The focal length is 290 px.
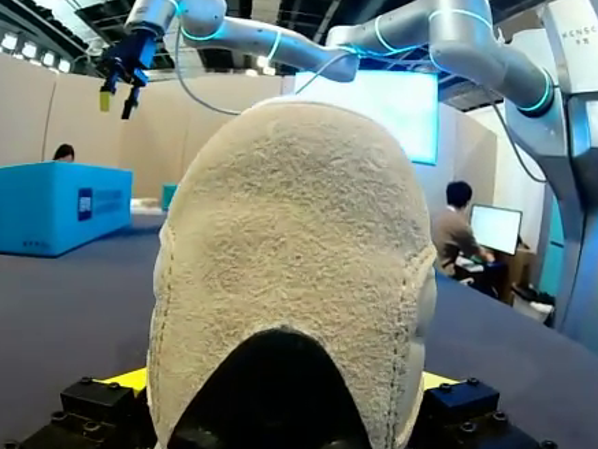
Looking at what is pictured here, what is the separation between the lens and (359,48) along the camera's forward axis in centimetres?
63.8

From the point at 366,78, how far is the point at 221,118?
1283mm

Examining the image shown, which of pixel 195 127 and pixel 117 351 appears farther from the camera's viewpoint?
pixel 195 127

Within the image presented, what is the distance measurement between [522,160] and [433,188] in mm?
1833

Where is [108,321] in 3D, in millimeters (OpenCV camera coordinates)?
(-149, 72, 182)

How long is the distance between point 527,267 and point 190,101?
11.359 feet

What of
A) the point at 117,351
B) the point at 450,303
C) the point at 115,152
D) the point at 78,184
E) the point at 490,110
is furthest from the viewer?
the point at 490,110

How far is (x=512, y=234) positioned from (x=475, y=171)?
30.08 inches

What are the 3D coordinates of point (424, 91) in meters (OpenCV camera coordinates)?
(0.855, -0.923, 1.691)

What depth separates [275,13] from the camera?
13.066ft

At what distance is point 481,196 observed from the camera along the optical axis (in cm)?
245.9

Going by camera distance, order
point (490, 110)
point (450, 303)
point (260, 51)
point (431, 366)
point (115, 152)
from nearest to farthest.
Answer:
point (431, 366)
point (450, 303)
point (260, 51)
point (115, 152)
point (490, 110)

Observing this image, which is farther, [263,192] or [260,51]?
[260,51]

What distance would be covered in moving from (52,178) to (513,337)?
60.1 centimetres

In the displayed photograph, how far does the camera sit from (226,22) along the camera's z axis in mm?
561

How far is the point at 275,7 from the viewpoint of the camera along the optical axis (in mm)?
3865

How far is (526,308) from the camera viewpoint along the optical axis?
1.402 metres

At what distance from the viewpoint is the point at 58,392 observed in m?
0.092

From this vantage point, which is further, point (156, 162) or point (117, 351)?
point (156, 162)

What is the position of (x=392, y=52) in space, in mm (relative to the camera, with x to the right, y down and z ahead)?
(227, -420, 586)

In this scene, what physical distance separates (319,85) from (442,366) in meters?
2.119

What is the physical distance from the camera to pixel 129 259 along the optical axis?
356 mm

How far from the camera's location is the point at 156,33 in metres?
0.459
